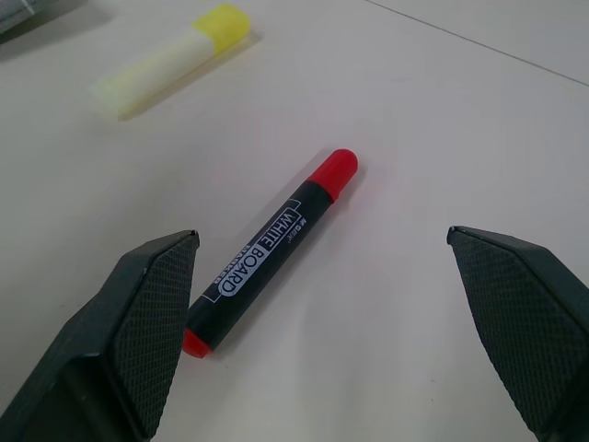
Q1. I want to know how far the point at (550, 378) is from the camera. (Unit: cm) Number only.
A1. 6.3

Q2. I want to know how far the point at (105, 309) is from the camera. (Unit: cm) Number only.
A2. 6.1

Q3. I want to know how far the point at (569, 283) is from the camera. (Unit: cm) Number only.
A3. 6.6

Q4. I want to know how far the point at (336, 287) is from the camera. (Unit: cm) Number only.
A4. 17.5

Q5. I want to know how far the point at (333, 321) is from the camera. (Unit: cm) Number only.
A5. 16.6

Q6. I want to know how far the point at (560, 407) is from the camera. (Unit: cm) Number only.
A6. 6.1

